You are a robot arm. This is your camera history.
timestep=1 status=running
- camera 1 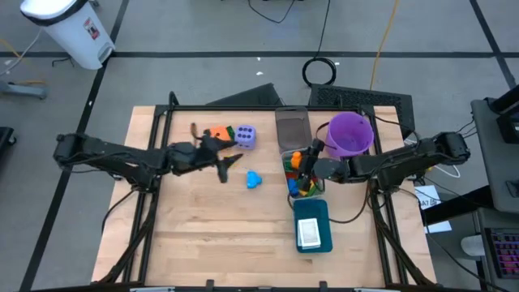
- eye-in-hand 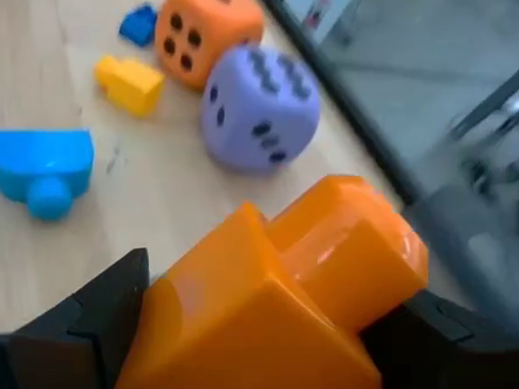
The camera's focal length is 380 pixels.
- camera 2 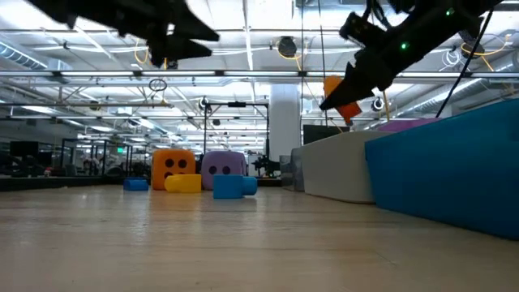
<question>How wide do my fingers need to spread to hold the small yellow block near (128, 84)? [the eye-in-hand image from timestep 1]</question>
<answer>4.2 cm</answer>
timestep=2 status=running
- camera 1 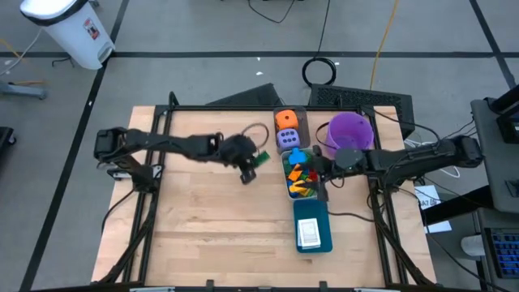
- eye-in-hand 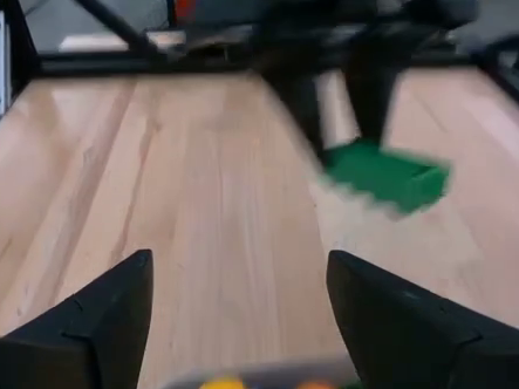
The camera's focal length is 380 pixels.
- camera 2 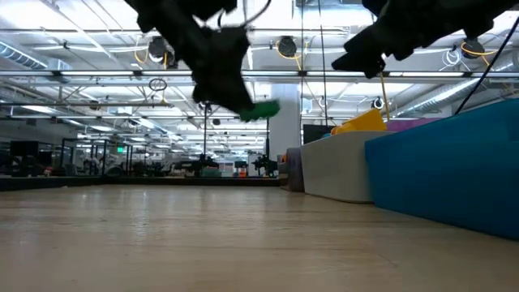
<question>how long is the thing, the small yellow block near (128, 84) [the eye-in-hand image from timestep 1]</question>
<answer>6.0 cm</answer>
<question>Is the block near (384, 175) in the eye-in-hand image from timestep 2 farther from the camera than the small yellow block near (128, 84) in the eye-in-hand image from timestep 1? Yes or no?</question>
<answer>No</answer>
